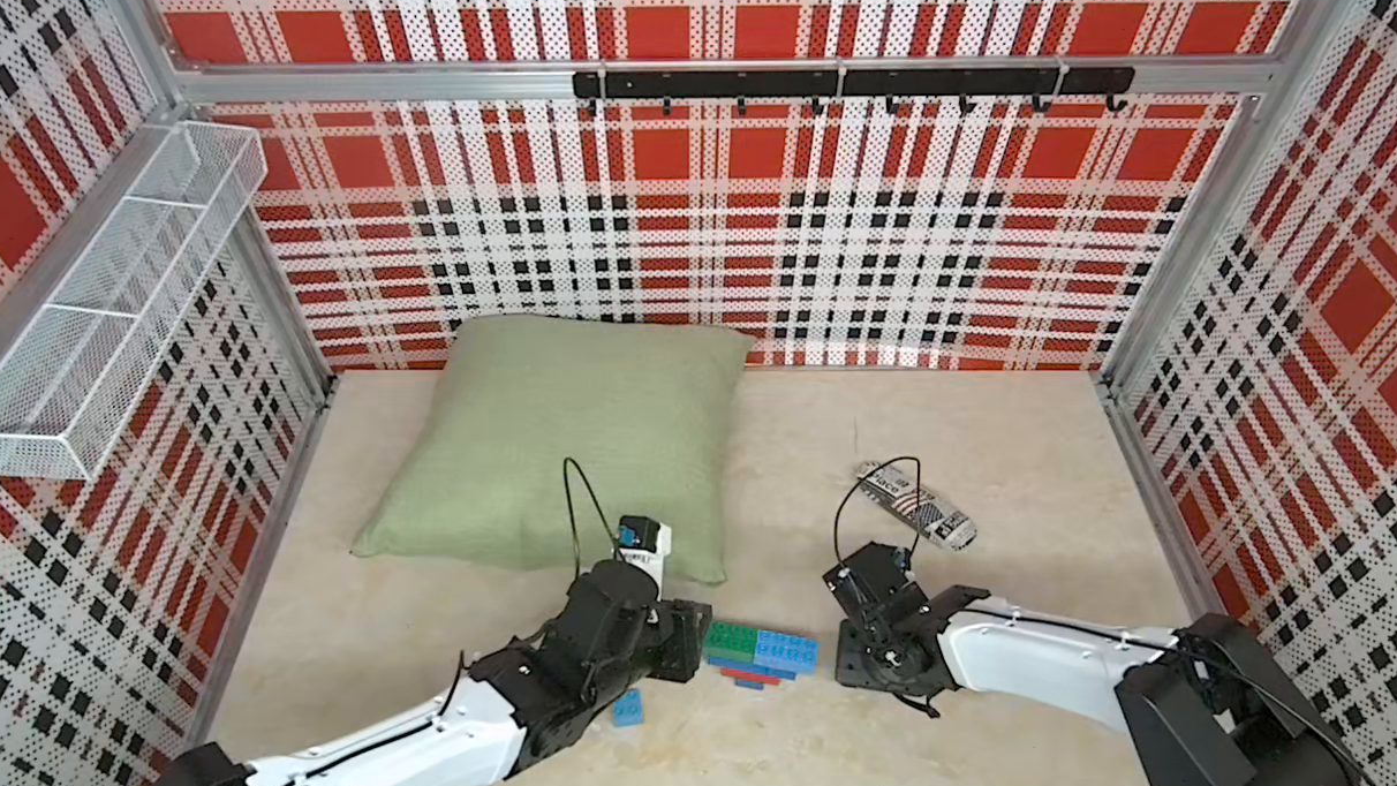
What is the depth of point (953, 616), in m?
0.67
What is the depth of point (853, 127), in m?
0.99
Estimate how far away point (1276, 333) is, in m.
0.95
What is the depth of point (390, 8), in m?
0.87
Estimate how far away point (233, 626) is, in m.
1.04
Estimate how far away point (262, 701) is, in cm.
93.0
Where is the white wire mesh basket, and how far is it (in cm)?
(58, 409), 69.6 cm
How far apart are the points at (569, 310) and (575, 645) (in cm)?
68.3
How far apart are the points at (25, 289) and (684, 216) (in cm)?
69.0
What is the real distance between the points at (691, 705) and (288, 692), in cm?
44.6
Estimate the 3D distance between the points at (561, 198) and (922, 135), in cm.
44.5
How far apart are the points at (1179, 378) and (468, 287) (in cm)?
98.0
